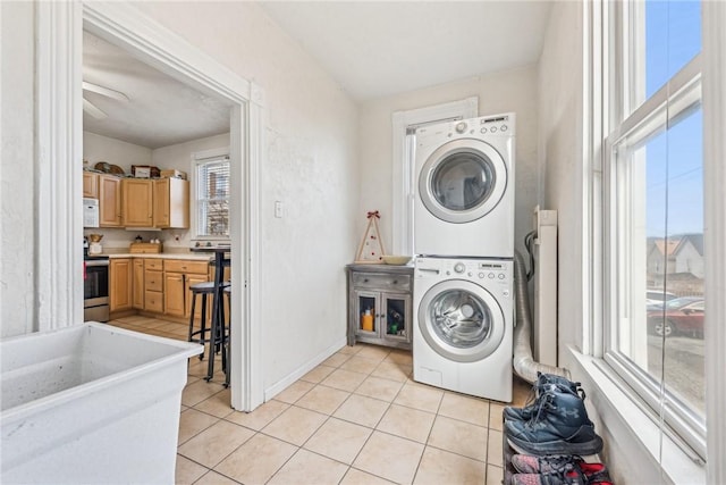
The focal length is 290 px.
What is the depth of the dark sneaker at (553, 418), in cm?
102.4
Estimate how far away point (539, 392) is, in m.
1.16
